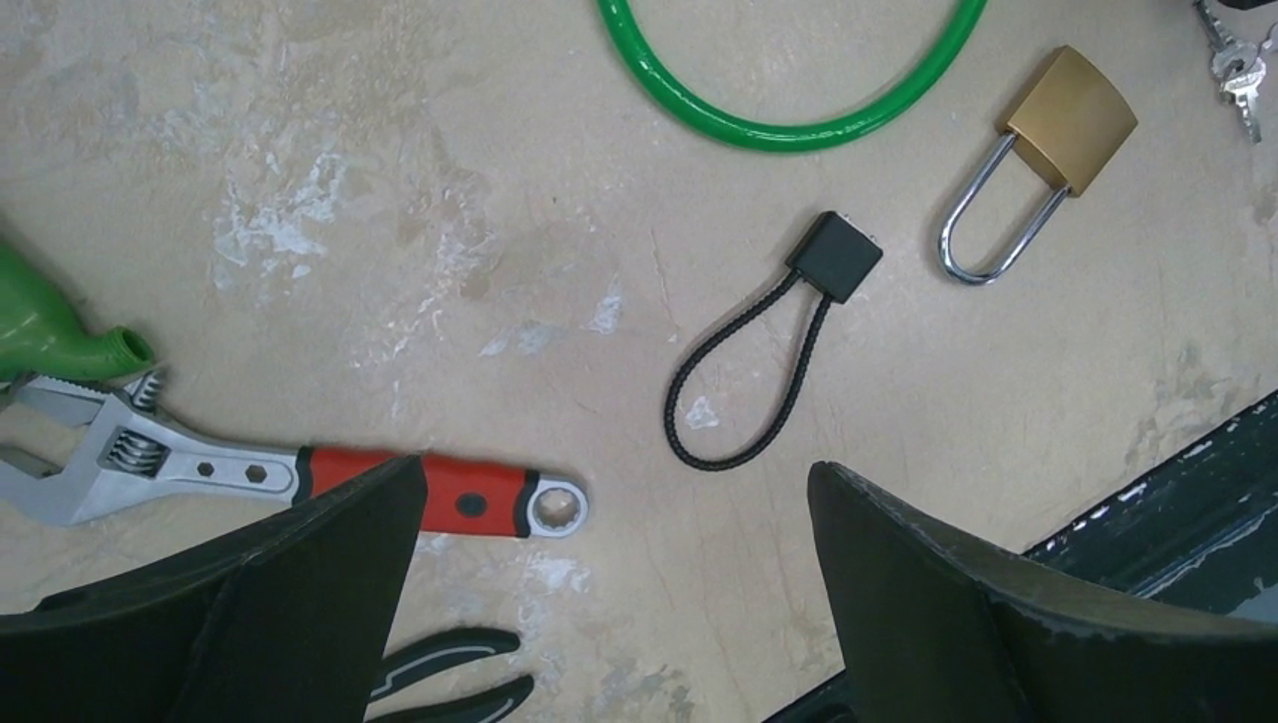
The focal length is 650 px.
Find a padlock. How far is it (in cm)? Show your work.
Location: (1067, 124)
Endpoints: (947, 273), (1104, 76)
Size in pixels = sqrt((1104 - 947)**2 + (273 - 76)**2) = 252 px
True size ~ 11.4 cm
Depth = focal length * true size / size in pixels = 650 * 11.4 / 252 = 29.4 cm
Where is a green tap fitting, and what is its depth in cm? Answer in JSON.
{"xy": [45, 345], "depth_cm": 25.6}
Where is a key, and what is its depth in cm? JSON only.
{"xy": [1236, 53], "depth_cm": 32.4}
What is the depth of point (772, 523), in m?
0.34
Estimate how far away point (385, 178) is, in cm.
28.2
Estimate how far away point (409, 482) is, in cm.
13.8
